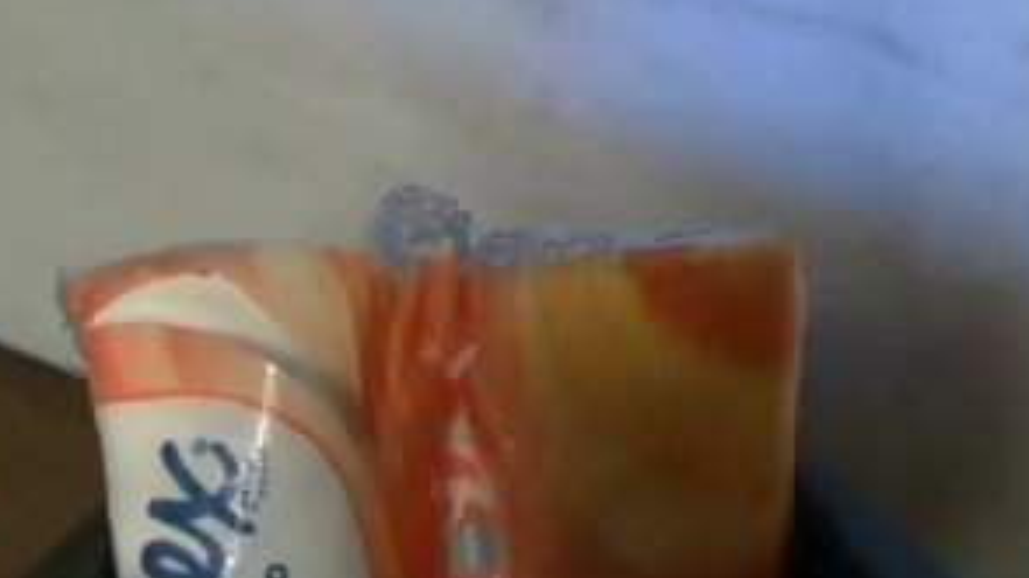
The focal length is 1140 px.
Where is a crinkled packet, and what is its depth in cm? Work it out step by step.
Position in the image: (446, 450)
Endpoints: (111, 509), (790, 503)
Span in pixels = √((790 - 111)² + (509 - 503)²) = 679 px
True span ≈ 4.6 cm
Depth = focal length × true span / span in pixels = 1140 × 4.6 / 679 = 7.7 cm
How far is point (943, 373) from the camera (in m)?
0.159
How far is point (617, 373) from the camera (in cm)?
7.6
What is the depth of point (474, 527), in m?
0.075
